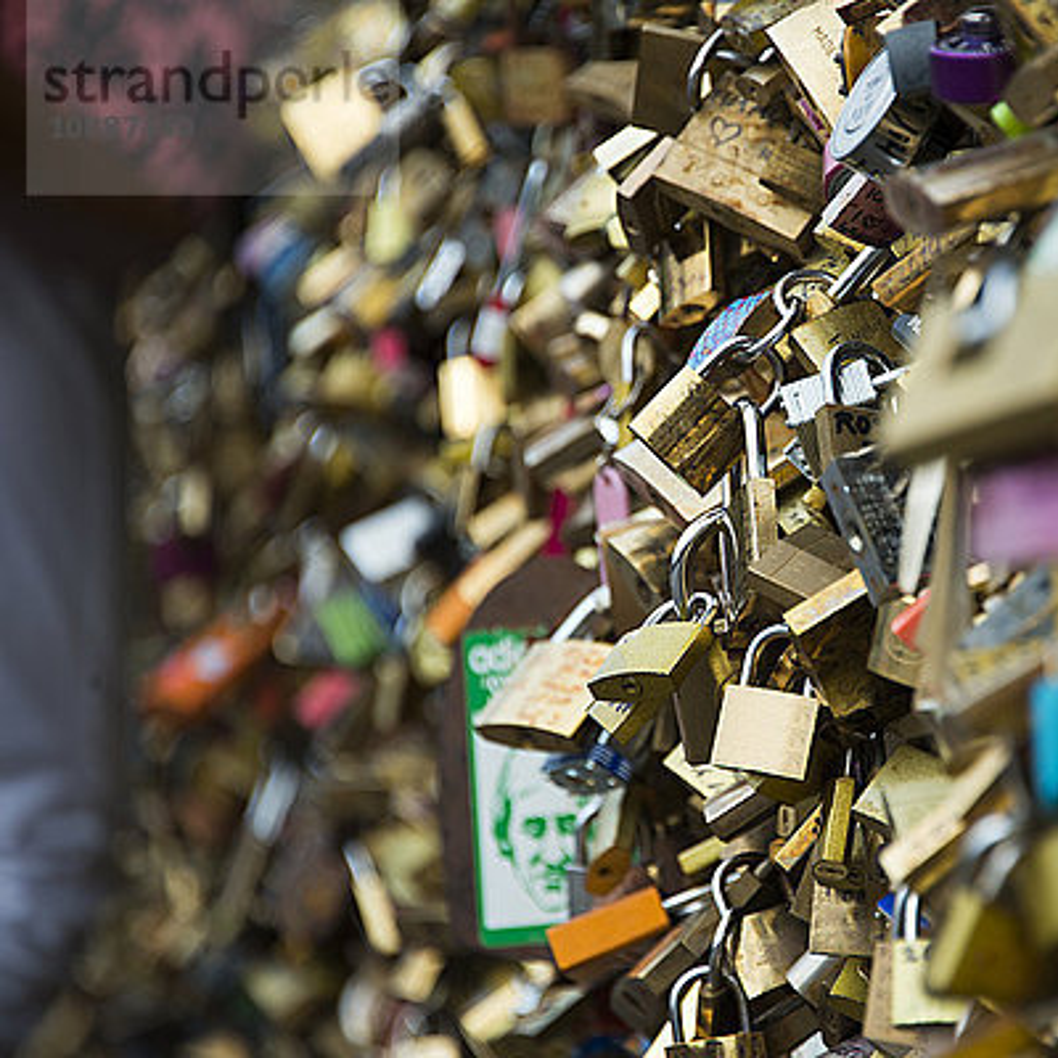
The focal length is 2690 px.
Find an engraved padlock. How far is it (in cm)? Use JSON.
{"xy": [765, 720], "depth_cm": 78.3}
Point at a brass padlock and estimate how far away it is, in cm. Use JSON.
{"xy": [1009, 374], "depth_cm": 55.1}
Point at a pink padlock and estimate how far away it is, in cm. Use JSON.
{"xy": [1038, 511], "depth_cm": 57.2}
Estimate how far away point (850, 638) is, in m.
0.785
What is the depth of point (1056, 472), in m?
0.568
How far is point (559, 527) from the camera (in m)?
1.042
